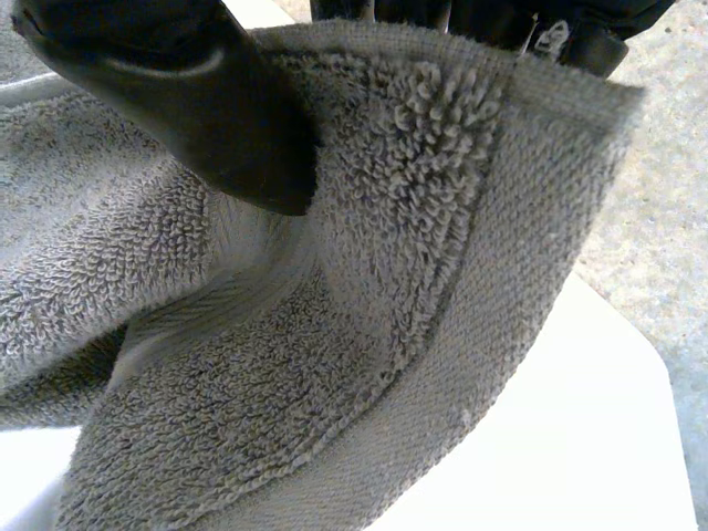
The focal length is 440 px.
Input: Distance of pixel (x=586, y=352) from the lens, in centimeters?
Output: 45.7
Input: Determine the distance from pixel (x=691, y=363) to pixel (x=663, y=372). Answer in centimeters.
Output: 6.7
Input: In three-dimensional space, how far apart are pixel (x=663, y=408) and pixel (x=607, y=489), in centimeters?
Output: 18.8
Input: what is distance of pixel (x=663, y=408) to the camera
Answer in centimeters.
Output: 46.2
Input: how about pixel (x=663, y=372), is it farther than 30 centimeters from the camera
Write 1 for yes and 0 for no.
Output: 1
